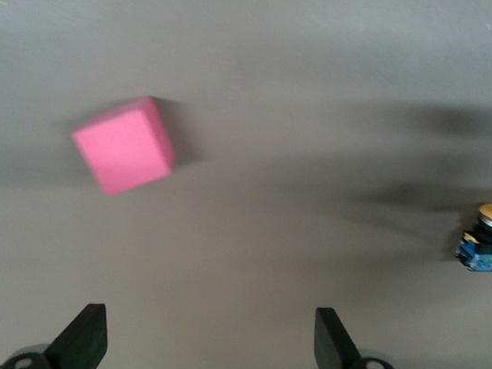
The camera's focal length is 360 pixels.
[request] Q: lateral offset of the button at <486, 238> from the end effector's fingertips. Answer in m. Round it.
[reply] right by 0.30
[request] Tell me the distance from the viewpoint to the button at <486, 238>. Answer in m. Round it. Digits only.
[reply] 0.40
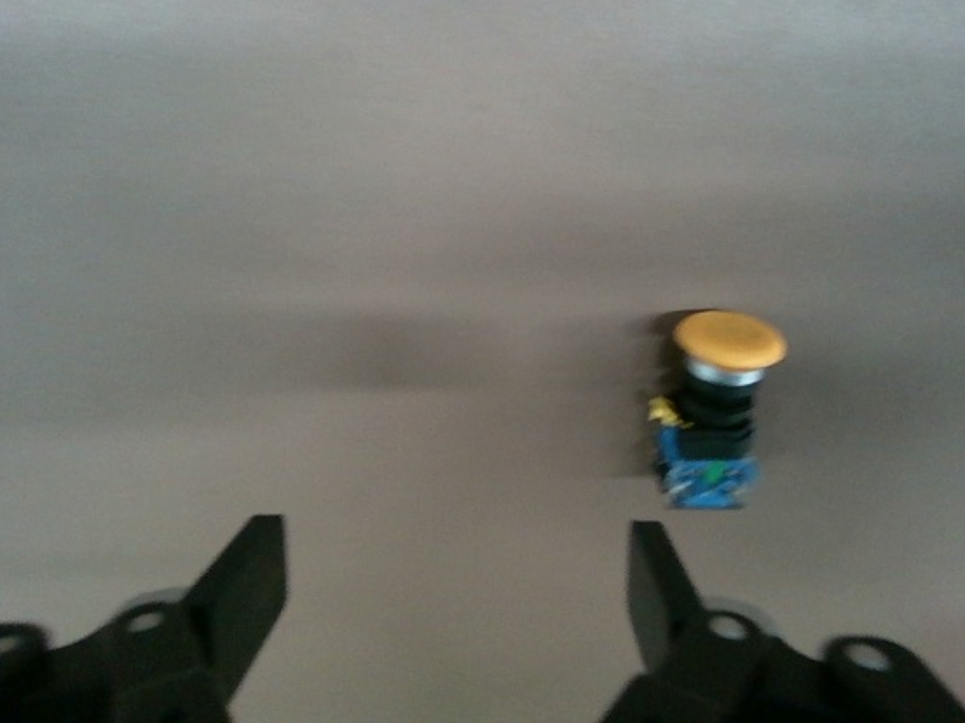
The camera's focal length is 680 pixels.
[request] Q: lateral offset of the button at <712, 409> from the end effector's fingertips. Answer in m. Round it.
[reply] right by 0.09
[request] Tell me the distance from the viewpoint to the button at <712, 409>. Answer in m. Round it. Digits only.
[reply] 0.26
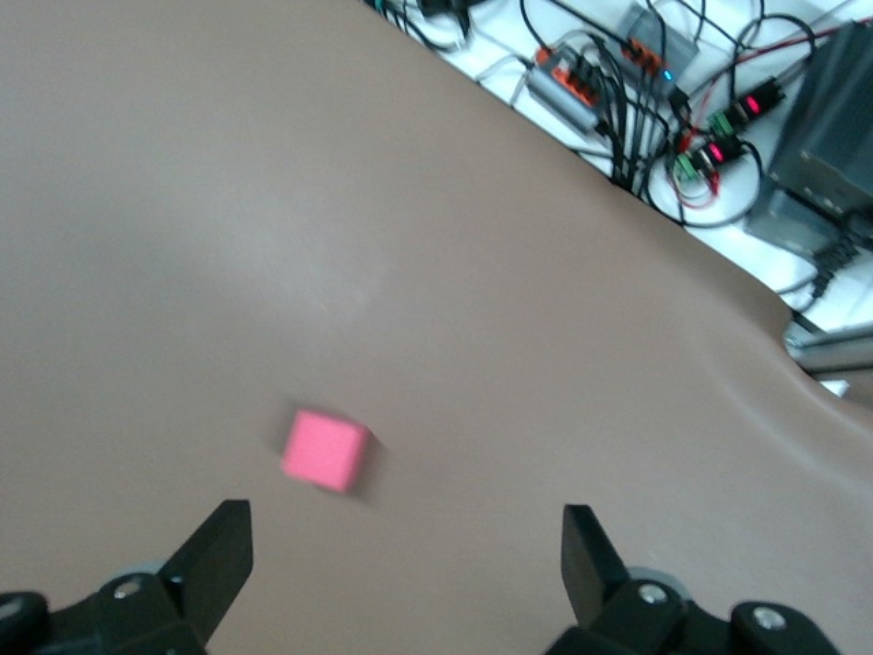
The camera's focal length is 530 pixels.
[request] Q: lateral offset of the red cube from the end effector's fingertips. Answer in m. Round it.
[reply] left by 0.10
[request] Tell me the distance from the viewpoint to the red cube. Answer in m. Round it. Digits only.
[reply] 0.51
